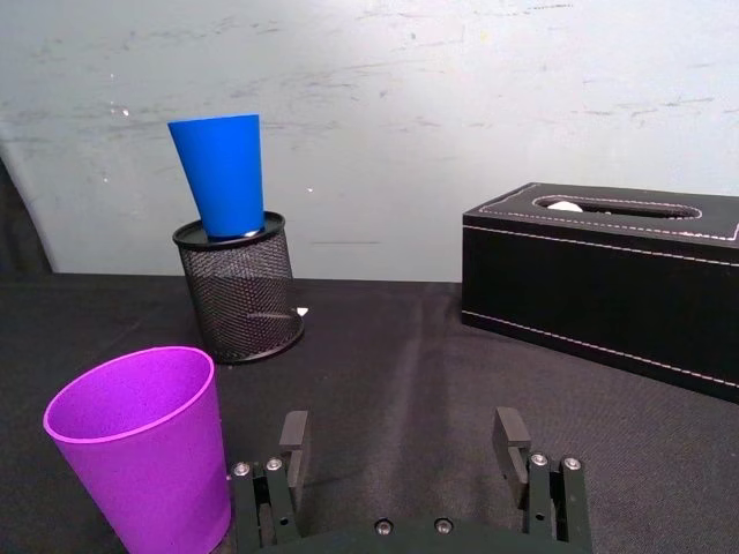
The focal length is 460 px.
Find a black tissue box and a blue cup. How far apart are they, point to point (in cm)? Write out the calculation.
Black tissue box: pixel (602, 283), depth ≈ 29.8 cm
Blue cup: pixel (224, 173), depth ≈ 31.2 cm
Offset across the image ≈ 26.4 cm
Depth offset = 31.2 - 29.8 = 1.4 cm
Straight-line distance = √(offset across the image² + depth offset²) = √(26.4² + 1.4²) = 26.4 cm
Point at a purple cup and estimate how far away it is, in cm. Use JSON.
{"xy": [144, 446], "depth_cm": 15.8}
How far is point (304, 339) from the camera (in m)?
0.379
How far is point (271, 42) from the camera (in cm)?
67.4
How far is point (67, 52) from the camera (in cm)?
76.7
